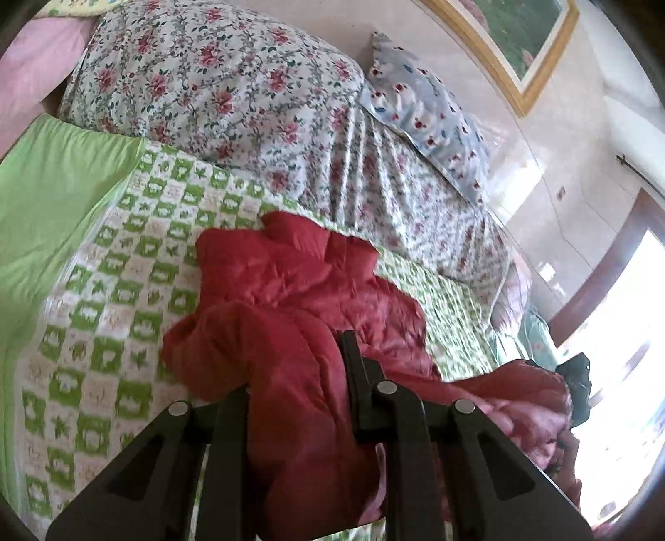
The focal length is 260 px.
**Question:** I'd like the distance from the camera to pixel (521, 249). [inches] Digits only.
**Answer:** 51.0

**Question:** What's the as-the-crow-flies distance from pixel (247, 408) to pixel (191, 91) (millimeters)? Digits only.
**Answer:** 506

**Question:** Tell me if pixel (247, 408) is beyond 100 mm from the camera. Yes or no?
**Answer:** no

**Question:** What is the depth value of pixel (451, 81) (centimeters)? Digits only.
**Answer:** 57.2

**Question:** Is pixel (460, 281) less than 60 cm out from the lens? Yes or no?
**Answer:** no

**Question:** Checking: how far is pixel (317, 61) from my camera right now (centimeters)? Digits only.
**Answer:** 36.5

